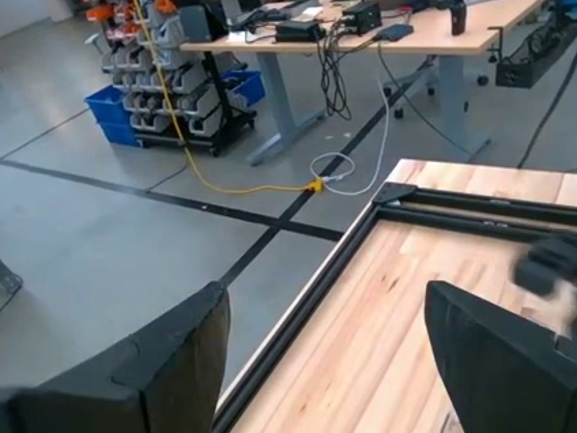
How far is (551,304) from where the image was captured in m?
0.53

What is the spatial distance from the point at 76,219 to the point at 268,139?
1400mm

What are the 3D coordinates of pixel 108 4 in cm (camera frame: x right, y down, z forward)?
(-123.5, -144.9, 304.4)

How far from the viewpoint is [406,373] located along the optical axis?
1.679 ft

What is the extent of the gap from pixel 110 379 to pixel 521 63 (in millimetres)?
1761

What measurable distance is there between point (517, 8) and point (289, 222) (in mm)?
1351

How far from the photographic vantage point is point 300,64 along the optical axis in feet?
13.45

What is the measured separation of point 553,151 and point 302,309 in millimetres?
2130

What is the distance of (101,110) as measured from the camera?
11.868 feet

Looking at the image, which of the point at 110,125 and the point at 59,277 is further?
the point at 110,125

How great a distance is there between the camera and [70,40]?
20.863 feet

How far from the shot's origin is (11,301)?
236.0cm

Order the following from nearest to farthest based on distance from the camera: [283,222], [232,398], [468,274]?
[232,398]
[468,274]
[283,222]

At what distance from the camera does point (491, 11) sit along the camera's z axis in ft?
5.49

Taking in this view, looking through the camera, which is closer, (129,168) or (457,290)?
(457,290)

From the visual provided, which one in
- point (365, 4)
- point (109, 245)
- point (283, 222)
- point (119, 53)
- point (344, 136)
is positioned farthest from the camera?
point (119, 53)

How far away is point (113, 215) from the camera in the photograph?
2.85 meters

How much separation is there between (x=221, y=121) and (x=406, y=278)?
276.1 centimetres

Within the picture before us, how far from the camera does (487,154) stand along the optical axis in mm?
2334

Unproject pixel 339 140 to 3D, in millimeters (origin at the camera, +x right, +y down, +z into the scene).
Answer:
(332, -489, 2879)

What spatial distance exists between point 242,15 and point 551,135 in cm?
183.1

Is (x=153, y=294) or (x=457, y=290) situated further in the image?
(x=153, y=294)

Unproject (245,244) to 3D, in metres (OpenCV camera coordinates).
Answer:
(-0.219, 0.144, 2.260)
